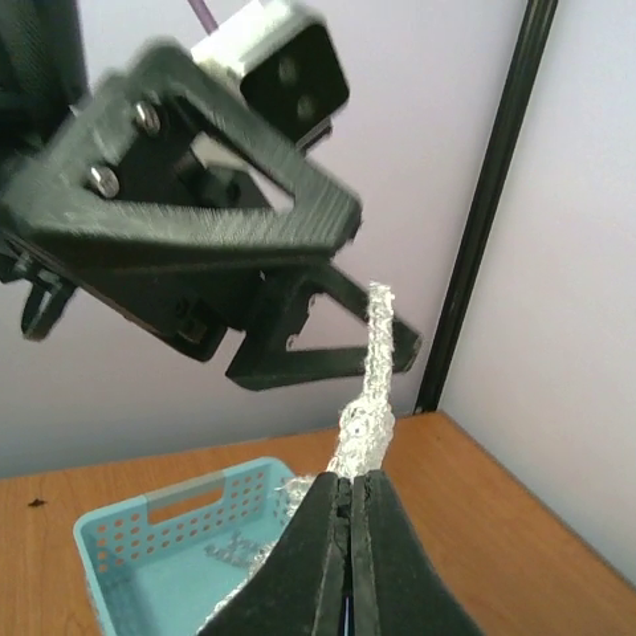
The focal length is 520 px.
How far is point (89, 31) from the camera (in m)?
0.478
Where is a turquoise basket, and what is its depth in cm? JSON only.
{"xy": [158, 577], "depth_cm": 50.1}
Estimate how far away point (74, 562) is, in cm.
50.0
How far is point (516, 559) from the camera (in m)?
0.622
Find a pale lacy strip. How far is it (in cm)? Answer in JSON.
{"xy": [367, 420], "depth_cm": 10.2}
